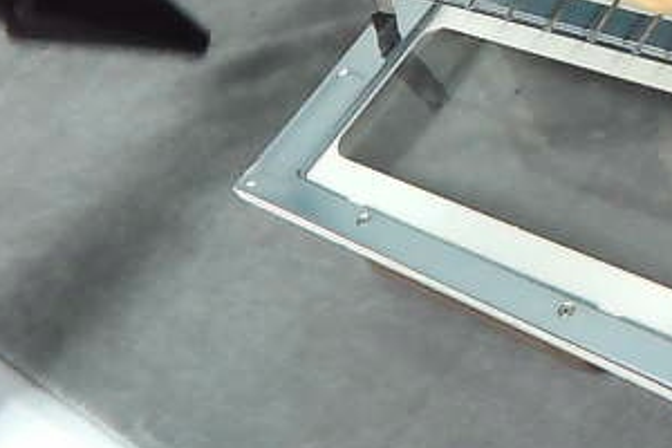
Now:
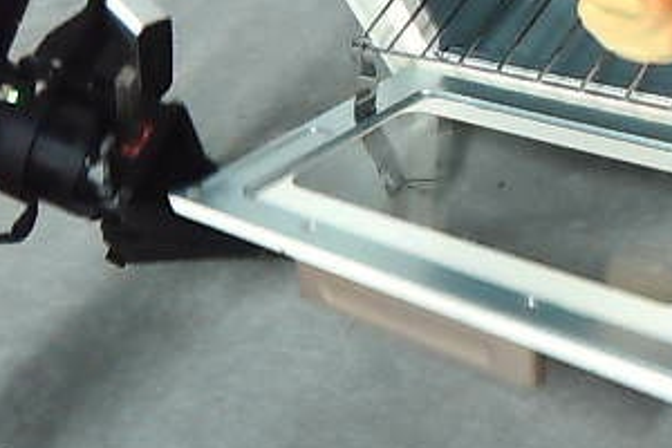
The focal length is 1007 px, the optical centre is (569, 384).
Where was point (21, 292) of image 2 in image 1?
[29, 192]
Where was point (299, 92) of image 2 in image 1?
out of view
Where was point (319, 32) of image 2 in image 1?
out of view
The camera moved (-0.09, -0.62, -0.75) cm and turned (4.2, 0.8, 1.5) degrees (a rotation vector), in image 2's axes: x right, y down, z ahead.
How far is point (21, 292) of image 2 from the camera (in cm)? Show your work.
Match in image 1: (29, 192)
Lens distortion: small
Without the rotation = (29, 192) rotated by (-4.2, -0.8, -1.5) degrees = (13, 281)
Disparity in y = 281 - 292 = -11 px
Pixels from centre = 281 - 384 = -103 px
Depth = (focal length * move down - pixels from centre * move ahead) / disparity = (1007 * (-0.62) - (-103) * (-0.75)) / (-11) = (-624.34 - 77.25) / (-11) = -701.59 / (-11) = 63.8 cm
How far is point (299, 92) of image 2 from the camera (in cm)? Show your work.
Match in image 1: out of view, so can't triangulate
Estimated depth: about 65.1 cm
